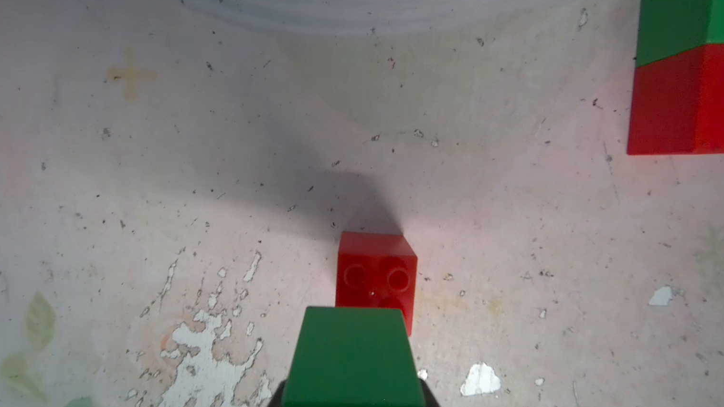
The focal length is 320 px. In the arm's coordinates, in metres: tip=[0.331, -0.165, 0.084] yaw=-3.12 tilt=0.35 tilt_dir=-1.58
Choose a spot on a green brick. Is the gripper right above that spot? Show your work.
Green brick: pixel (352, 370)
Going straight down, the gripper lands at: (352, 383)
Gap right in the image ≈ 0.000 m
Gap up in the image ≈ 0.015 m
Image right, in the arm's axes = (cos(yaw), sin(yaw)) = (cos(-3.12), sin(-3.12)) = (-1.000, -0.022)
Image up, in the arm's axes = (-sin(yaw), cos(yaw)) = (0.022, -1.000)
Move = gap right × image right + gap up × image up = 0.000 × (-1.000, -0.022) + 0.015 × (0.022, -1.000) = (0.000, -0.015) m
New position = tip + move = (0.331, -0.165) + (0.000, -0.015) = (0.331, -0.180) m
Distance to move = √(0.000² + (-0.015)²) = 0.015 m
Lined up (within 0.02 m)? 0.015 < 0.02, so yes
